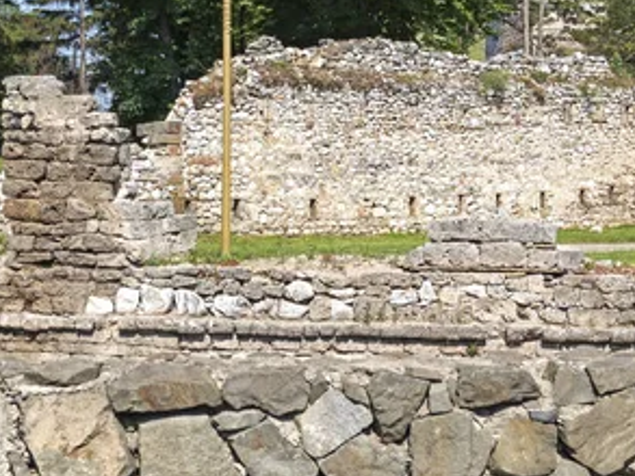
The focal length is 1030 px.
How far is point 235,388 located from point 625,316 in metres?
9.10

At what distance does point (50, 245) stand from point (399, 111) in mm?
11010

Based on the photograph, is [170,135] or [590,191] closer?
[170,135]

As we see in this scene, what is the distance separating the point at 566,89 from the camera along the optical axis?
24.0 m

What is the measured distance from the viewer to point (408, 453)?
4090mm

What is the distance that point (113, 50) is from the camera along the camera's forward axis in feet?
91.2

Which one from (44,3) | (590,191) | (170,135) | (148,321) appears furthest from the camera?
(44,3)

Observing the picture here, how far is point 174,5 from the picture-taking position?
85.0 feet

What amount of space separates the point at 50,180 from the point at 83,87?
102 ft

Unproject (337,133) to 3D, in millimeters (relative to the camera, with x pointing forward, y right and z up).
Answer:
(21157, 393, 2154)

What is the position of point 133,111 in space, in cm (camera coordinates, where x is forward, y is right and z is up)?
(2642, -476, 327)

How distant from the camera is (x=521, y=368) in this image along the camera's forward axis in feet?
13.6

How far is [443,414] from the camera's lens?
161 inches

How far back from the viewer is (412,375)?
4.11 metres

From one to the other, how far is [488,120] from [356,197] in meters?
3.75

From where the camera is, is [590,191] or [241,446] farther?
[590,191]

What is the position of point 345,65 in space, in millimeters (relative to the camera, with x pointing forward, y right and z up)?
(21653, 583, 3610)

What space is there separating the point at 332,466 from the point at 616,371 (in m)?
1.18

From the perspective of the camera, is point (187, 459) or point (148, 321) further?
point (148, 321)

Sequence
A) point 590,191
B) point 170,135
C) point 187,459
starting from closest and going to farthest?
point 187,459 → point 170,135 → point 590,191

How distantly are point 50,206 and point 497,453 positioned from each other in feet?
30.9

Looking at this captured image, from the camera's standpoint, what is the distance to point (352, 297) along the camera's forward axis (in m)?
12.4

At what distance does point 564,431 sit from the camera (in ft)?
13.4
